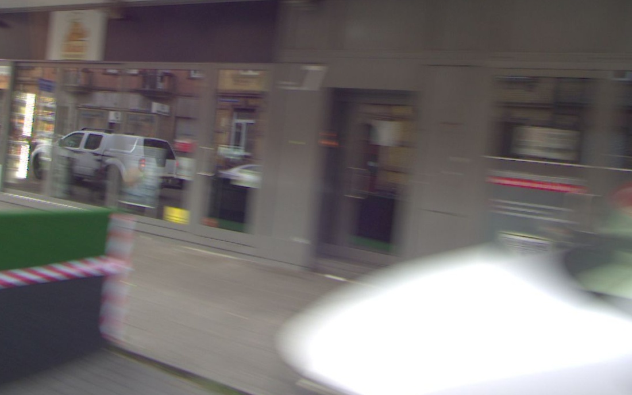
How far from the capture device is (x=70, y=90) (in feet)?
29.8

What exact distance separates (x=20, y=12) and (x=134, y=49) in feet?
9.32

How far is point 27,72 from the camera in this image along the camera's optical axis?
1104cm

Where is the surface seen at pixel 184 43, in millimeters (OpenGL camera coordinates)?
(-1925, 2108, -7850)

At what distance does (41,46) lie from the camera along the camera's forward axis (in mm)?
9076

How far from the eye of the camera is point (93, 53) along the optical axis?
856 cm

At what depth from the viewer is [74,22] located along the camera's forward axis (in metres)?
8.77

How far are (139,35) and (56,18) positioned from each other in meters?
1.93

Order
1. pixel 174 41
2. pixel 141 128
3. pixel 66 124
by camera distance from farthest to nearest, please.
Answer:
pixel 141 128, pixel 66 124, pixel 174 41

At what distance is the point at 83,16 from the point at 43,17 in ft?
3.20

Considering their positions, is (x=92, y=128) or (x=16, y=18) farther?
(x=92, y=128)

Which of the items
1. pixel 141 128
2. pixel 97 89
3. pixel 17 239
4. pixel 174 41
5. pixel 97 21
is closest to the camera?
pixel 17 239

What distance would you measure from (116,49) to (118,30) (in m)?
0.28

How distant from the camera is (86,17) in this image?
8631 millimetres

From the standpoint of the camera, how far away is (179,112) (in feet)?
46.3

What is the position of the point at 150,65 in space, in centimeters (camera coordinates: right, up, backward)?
(-251, 189, -808)

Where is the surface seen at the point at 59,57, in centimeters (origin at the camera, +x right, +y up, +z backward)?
(-432, 224, -890)

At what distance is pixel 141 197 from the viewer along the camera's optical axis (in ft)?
27.1

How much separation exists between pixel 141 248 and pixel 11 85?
445 centimetres

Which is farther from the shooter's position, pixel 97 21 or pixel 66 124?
pixel 66 124

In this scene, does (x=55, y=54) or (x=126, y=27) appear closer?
(x=126, y=27)

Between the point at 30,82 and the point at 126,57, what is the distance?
417 centimetres

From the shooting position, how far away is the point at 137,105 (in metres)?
14.0
